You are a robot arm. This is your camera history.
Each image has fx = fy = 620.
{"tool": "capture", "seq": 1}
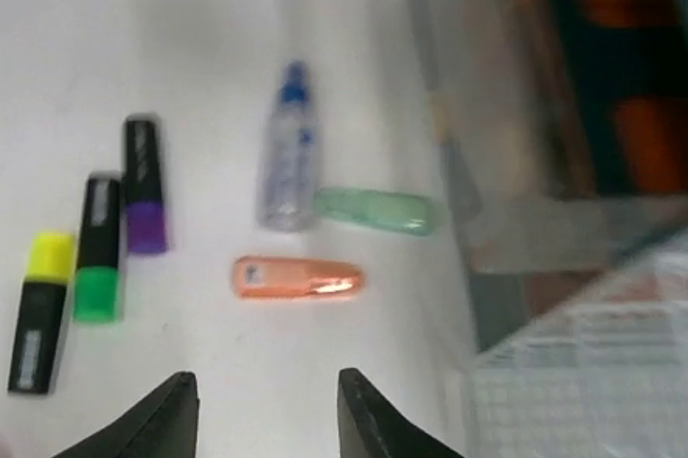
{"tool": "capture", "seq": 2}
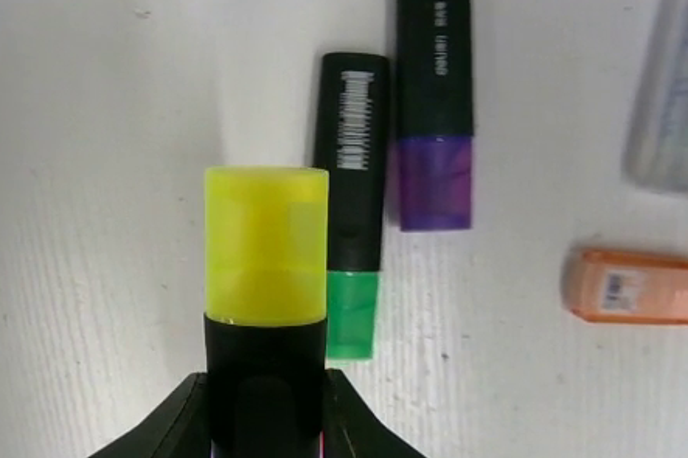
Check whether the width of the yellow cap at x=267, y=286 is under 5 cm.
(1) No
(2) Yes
2
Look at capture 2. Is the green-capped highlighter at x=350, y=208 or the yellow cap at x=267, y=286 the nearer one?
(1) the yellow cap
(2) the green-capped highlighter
1
